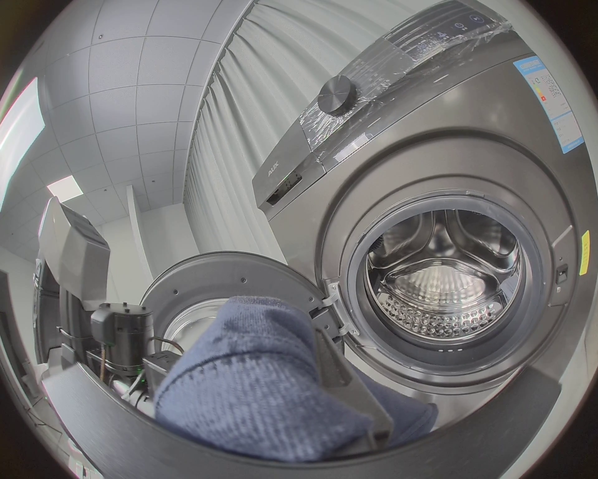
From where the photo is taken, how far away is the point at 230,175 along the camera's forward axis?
4.869 feet

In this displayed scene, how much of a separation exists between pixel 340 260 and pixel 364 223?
8.7 centimetres

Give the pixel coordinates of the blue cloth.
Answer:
(262, 386)

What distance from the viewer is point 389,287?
53.3 cm

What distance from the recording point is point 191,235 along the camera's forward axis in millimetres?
3544

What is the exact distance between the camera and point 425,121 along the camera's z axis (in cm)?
12.7

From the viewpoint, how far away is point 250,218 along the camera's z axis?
1420mm

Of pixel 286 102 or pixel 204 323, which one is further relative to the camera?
pixel 286 102

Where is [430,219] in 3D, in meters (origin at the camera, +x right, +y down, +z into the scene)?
(0.364, -0.052, 0.371)

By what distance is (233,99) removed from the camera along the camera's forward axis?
45.84 inches

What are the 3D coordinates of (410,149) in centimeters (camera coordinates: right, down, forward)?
(13.4, -10.7, 15.5)

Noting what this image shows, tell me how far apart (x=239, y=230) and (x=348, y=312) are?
5.057 feet

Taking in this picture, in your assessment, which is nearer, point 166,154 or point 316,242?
point 316,242

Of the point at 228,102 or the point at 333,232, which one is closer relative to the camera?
the point at 333,232

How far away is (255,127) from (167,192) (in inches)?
132.33

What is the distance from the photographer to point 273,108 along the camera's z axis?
0.90 m

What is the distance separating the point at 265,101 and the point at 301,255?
3.898 ft

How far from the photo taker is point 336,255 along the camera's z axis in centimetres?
29.7
